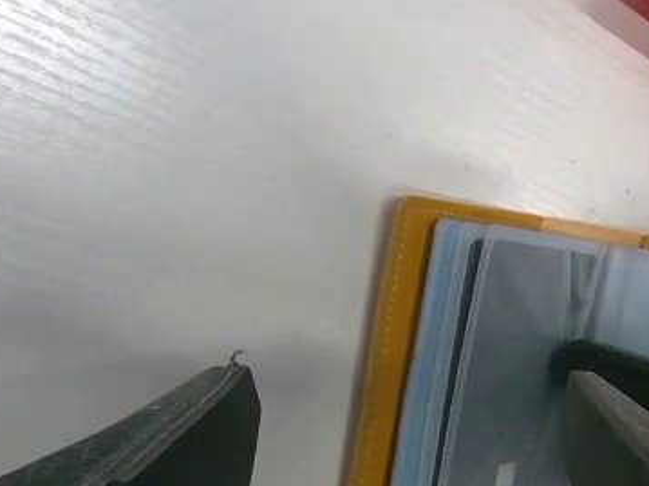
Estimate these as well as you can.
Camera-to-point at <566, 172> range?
0.248 meters
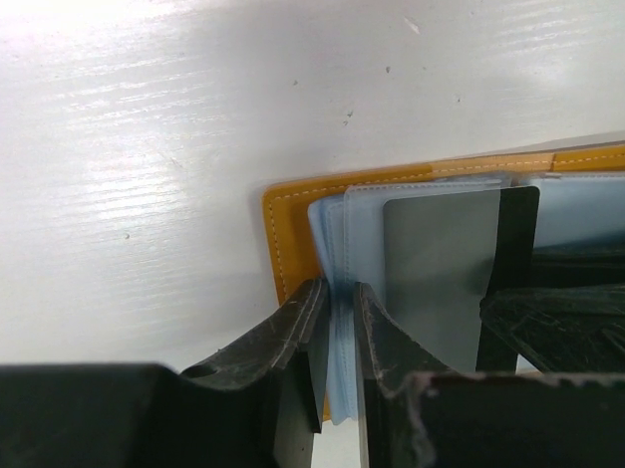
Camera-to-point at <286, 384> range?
0.074 meters
